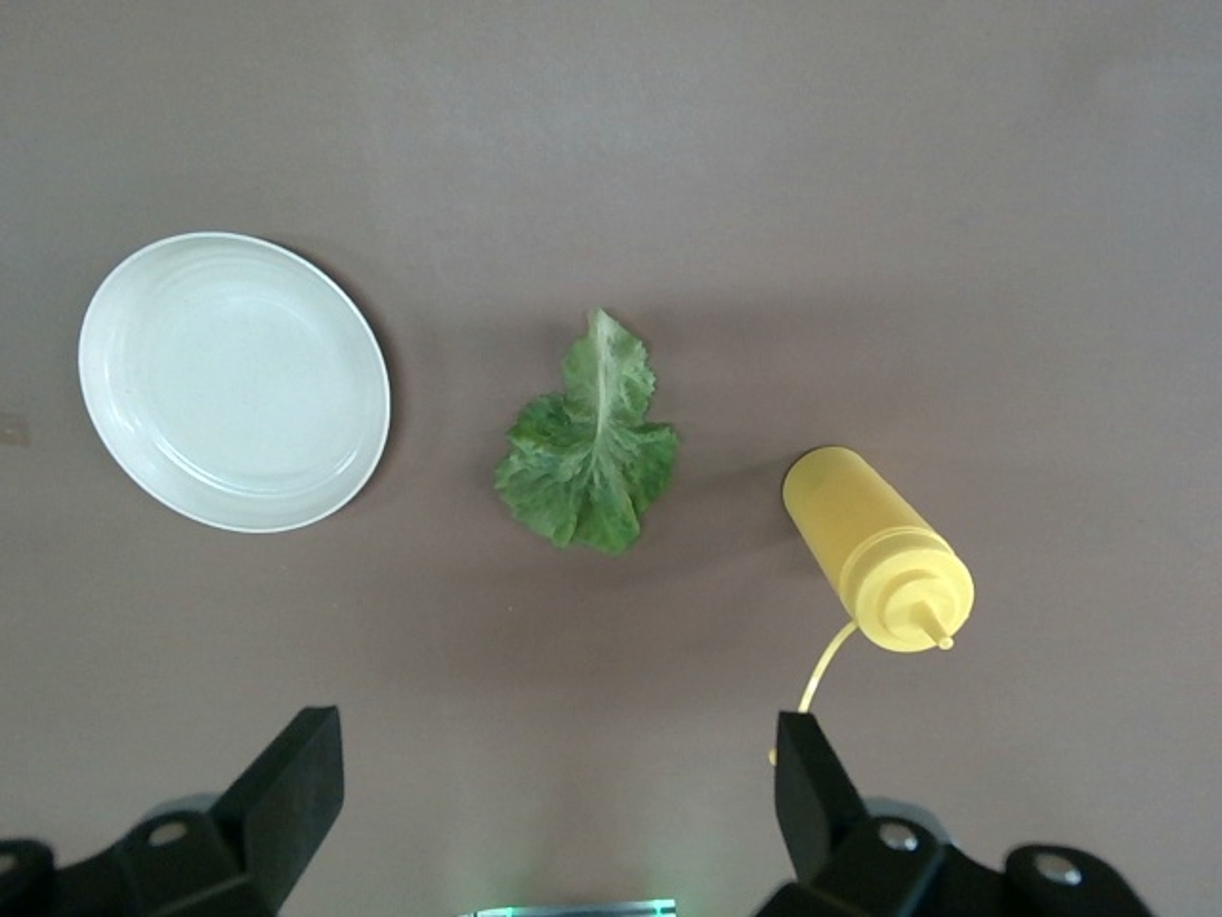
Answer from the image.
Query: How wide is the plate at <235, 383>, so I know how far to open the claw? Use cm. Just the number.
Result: 19.9
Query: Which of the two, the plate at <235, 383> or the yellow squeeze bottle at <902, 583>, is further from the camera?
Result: plate
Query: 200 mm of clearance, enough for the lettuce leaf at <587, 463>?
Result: yes
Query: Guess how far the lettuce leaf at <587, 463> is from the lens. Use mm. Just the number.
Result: 505
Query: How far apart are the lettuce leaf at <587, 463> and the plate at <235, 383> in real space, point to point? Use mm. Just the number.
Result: 241
